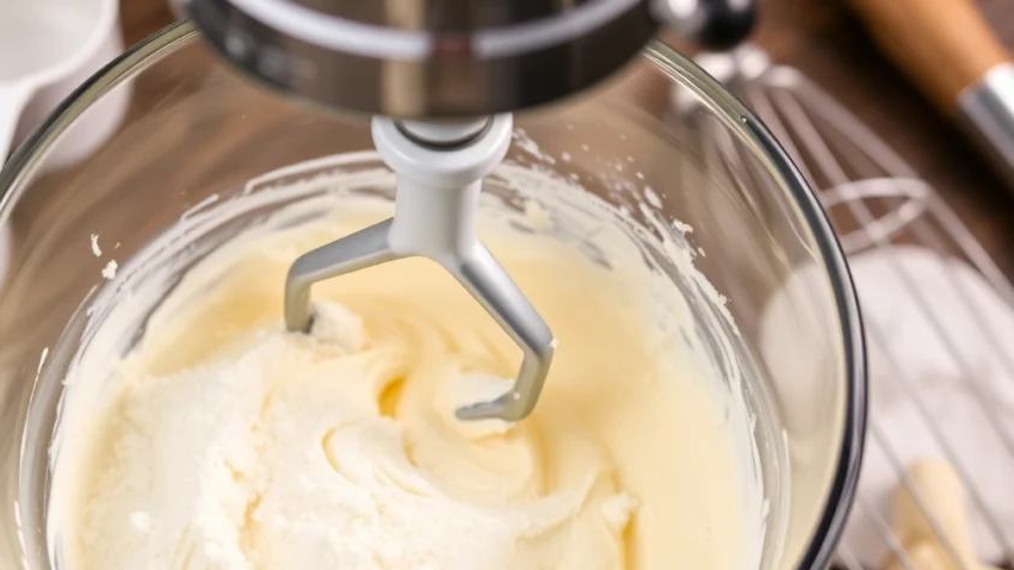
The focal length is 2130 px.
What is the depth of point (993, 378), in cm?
67.1
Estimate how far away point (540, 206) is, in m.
0.578
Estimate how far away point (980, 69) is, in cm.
68.0
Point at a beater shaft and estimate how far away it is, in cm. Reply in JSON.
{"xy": [439, 240], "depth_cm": 47.4}
